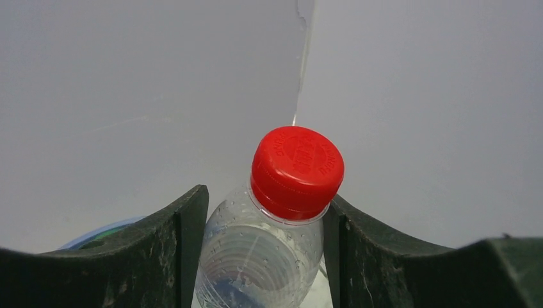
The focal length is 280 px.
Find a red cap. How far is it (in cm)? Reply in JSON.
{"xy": [298, 168], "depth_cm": 10.4}
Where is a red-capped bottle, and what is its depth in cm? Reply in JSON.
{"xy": [260, 255], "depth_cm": 12.0}
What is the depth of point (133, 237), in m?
0.081
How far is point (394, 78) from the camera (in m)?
0.337
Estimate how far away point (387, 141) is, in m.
0.373
